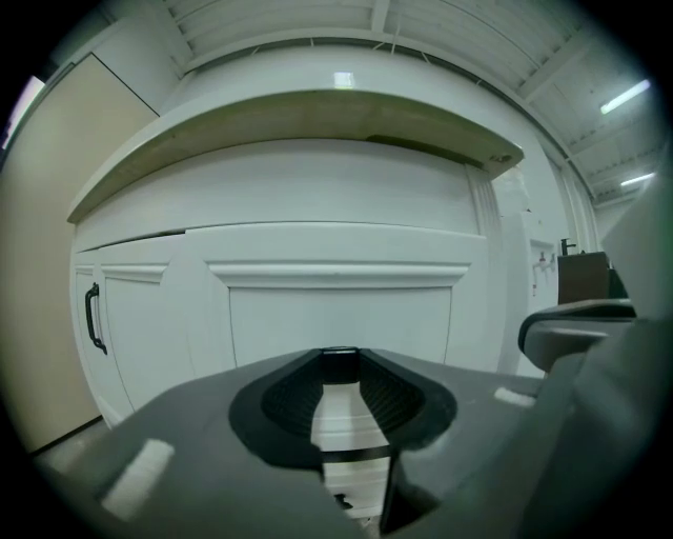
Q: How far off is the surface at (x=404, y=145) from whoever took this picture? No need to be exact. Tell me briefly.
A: Somewhere near 61 cm.
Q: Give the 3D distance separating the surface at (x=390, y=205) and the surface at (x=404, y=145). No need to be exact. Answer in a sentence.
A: It's about 35 cm.
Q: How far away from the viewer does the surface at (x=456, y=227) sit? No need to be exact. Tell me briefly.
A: Estimated at 61 cm.
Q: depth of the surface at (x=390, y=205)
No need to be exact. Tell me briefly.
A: Somewhere near 60 cm.
